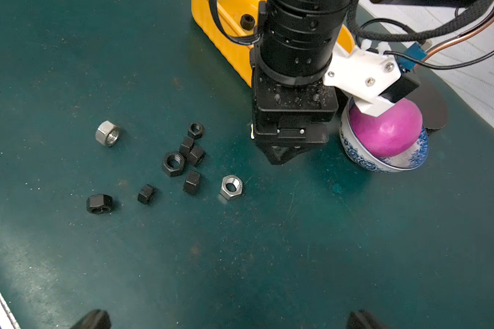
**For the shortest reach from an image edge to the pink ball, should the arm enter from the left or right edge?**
right

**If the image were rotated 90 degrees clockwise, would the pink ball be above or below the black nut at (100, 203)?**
below

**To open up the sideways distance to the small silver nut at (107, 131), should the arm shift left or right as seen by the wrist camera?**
right

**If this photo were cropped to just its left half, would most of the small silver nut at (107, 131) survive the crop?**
yes

